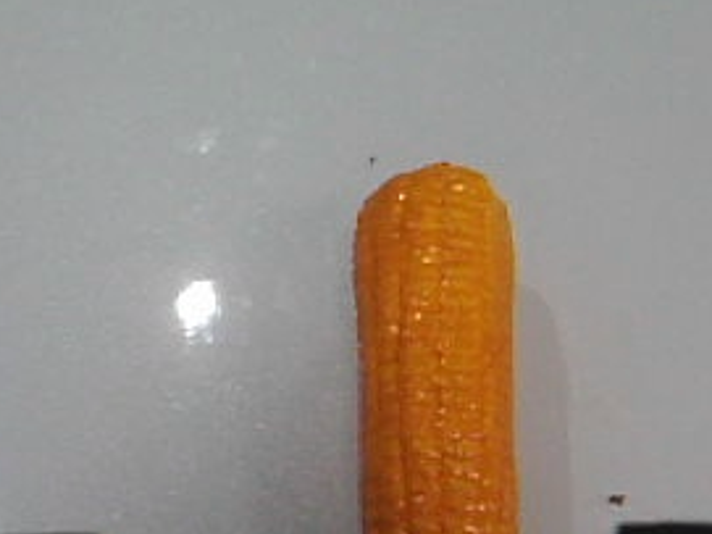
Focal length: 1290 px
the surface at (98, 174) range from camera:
42.4 cm
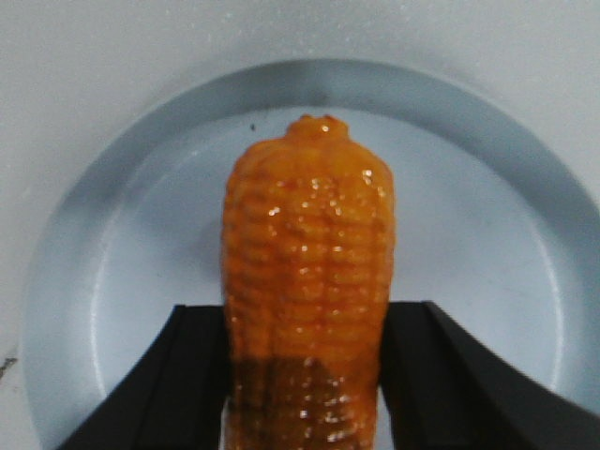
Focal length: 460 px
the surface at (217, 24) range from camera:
14.7 cm
